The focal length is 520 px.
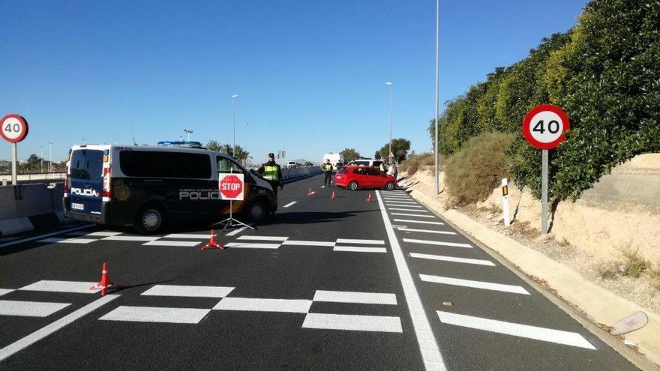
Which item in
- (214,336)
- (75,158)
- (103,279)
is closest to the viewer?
(214,336)

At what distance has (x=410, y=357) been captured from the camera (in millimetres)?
4688

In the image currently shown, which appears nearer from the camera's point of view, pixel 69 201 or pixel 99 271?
pixel 99 271

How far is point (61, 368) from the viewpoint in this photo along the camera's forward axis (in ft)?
14.1

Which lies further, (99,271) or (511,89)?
(511,89)

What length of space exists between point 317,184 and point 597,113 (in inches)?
1169

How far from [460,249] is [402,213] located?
25.3ft

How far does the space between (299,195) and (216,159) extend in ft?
44.0

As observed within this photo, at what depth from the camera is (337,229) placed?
44.4ft

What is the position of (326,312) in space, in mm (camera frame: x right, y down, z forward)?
(-39, 1468, 6031)

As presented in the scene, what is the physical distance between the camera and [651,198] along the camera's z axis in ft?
27.0

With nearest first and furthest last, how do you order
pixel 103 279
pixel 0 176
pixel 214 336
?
pixel 214 336, pixel 103 279, pixel 0 176

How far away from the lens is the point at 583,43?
36.1 ft

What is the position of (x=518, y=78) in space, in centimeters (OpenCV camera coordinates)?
(707, -402, 1952)

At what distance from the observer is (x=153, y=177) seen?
40.0ft

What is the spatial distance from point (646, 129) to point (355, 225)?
25.0 feet

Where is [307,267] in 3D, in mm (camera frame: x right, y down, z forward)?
(-376, 1355, 8555)

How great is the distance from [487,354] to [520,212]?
958 centimetres

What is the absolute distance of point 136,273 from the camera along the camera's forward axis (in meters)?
7.90

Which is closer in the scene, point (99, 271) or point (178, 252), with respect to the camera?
point (99, 271)

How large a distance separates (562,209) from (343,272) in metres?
5.48

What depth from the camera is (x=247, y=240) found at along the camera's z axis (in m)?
11.4

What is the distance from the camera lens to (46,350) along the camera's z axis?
4.68m
